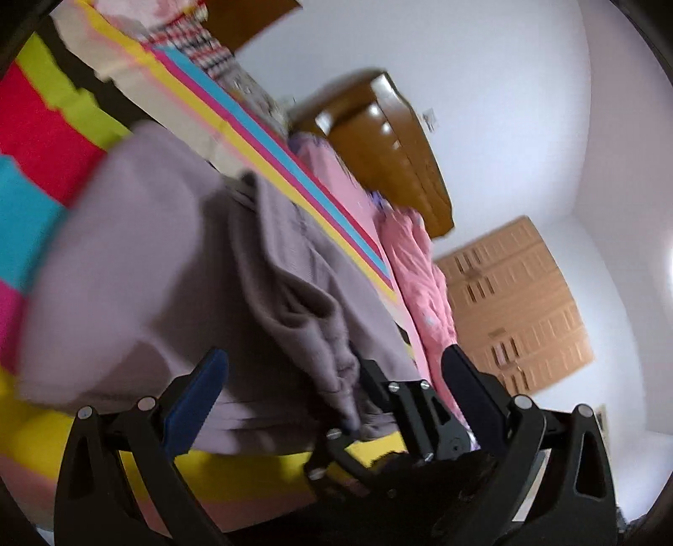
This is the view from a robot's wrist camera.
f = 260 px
> Taking 10 feet as the threshold, is pixel column 476, row 113 beyond it from the camera? Answer in JSON.
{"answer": false}
> how far away is pixel column 194, row 347 from the wardrobe seen at column 517, row 303
Answer in feet. Answer in JSON.
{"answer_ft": 9.5}
> How far from the camera would you say the lilac pants seen at column 139, row 269 is? Answer in feet. Answer in JSON.
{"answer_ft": 0.4}
> Tell me how far into the scene pixel column 193, row 436 sits, measured from the camera. Answer in feet. Answer in JSON.
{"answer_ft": 0.2}
